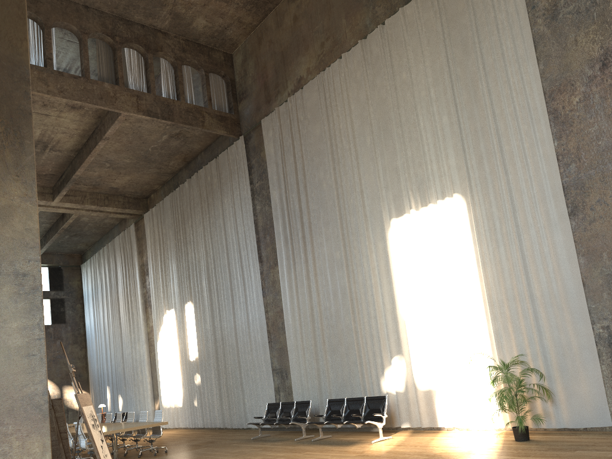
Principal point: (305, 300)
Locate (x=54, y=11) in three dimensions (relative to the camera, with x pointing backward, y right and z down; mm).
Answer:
(-13071, -6269, -7204)

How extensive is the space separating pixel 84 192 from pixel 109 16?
7726mm

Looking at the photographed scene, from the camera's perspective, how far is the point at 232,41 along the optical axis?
1582cm

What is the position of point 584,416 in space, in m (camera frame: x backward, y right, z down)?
(-8.19, 4.34, 1.81)

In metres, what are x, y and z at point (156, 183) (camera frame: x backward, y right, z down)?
(-20.24, -5.75, -4.50)

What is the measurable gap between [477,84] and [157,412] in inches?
395

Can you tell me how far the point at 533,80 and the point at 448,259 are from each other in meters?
3.34

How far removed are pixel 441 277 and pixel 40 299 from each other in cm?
725

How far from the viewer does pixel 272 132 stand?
14498 millimetres

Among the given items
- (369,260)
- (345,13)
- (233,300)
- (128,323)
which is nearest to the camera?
(369,260)

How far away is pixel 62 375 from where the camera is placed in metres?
27.2

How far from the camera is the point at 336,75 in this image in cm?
1248

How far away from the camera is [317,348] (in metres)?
13.2

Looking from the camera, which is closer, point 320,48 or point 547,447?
point 547,447

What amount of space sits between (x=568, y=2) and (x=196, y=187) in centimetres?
1245

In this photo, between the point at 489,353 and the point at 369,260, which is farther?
the point at 369,260

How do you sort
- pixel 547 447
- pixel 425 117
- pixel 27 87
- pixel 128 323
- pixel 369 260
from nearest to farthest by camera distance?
1. pixel 27 87
2. pixel 547 447
3. pixel 425 117
4. pixel 369 260
5. pixel 128 323

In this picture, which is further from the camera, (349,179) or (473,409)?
(349,179)

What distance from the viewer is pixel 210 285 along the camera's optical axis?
1734 centimetres

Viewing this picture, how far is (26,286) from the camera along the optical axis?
5.21m

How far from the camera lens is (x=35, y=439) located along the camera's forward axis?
5006mm

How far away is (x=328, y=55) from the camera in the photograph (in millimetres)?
12945

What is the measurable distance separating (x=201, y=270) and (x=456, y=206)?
1014cm
